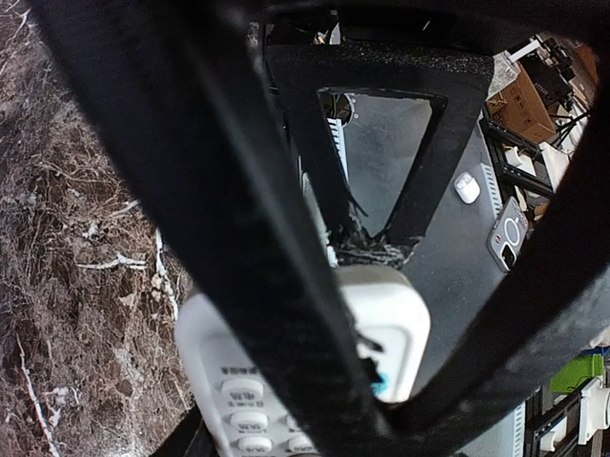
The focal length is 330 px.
In this picture, how far from the camera is point 40,125? Measure in inches. Roughly is fine. Just the number.
=> 11
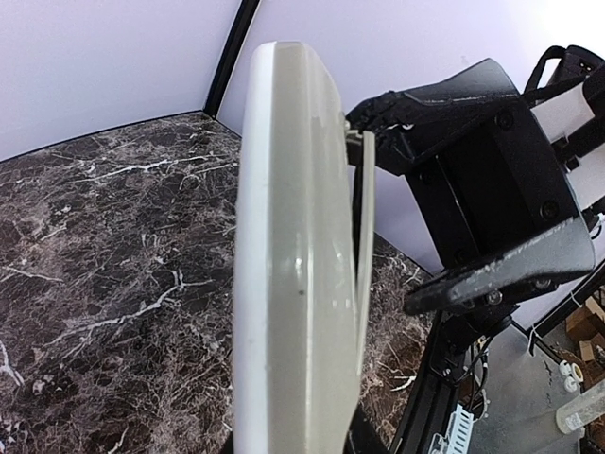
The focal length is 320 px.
In this picture, how far from the camera is point 389,362? Measure in inches. Roughly is fine. Just the number.
=> 17
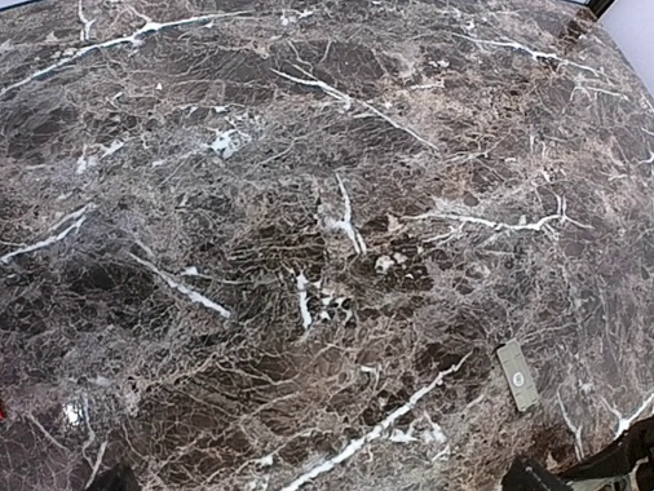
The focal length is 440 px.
In this picture, how far from the camera is point 233,229? Measure in inches. Roughly is fine. Just the number.
=> 13
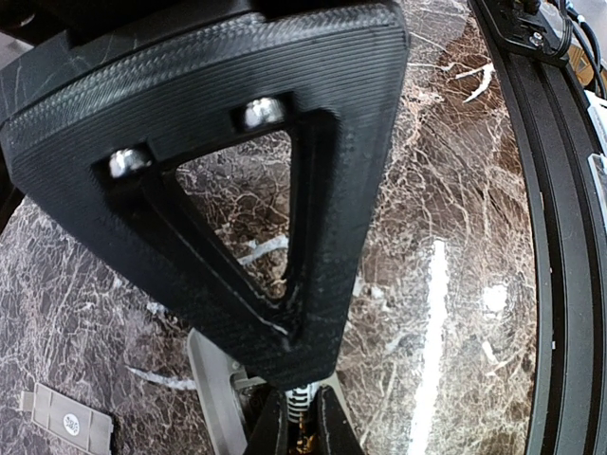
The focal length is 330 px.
In this picture, how far from the camera is point 457,16? Measure in inches. Roughly is fine. Just the number.
=> 8
